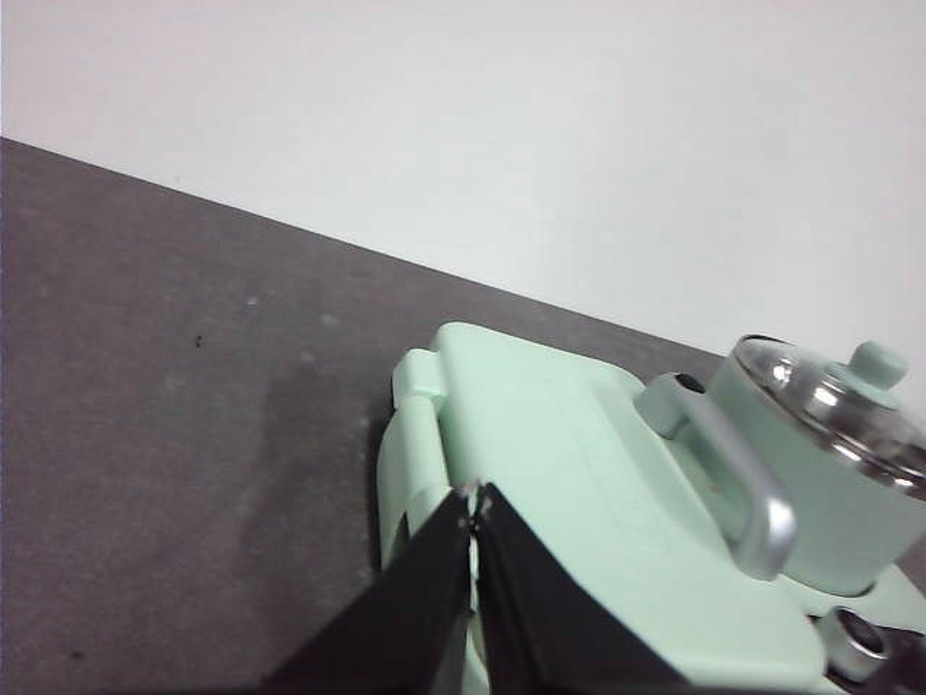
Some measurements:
What lateral offset separates the lid at (847,404) from the gripper's fingertips in m? Digits only. Count right as positive. Answer: 0.23
How much approach distance remains between the fingertips and the lid at (847,404) in m? Digits only. Answer: 0.27
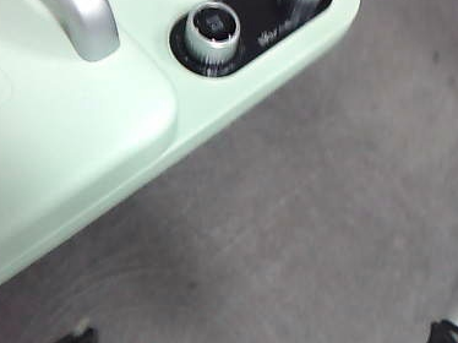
What lateral offset separates the knob at (213,22) from the gripper's fingertips in m? Digits only. Count right as positive. Answer: -0.03
How much approach distance remains between the fingertips and the knob at (213,22) in m? Digits only. Answer: 0.26
